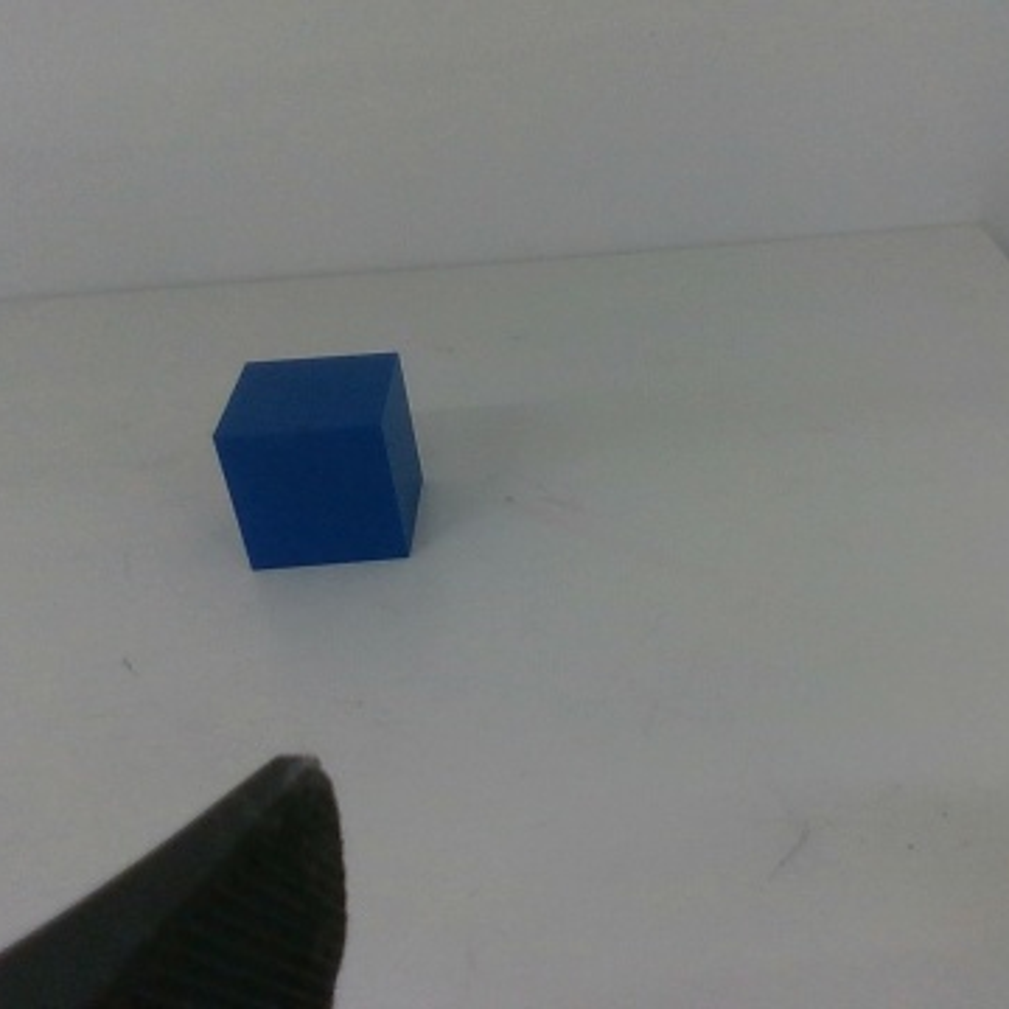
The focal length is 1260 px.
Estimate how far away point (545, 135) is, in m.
0.599
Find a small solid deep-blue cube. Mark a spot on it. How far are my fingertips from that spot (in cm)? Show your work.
Where the fingertips would meet: at (718, 852), depth ≈ 11.9 cm
Small solid deep-blue cube: at (312, 438), depth ≈ 38.6 cm
Forward = object depth - fingertip depth = 38.6 - 11.9 = 26.7 cm
Right of the fingertips ≈ -10.7 cm
Down from the fingertips ≈ -5.4 cm
Straight-line distance = √(forward² + right² + down²) = √(26.7² + (-10.7)² + (-5.4)²) = 29.3 cm
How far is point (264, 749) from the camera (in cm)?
34.1
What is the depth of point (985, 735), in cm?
33.1
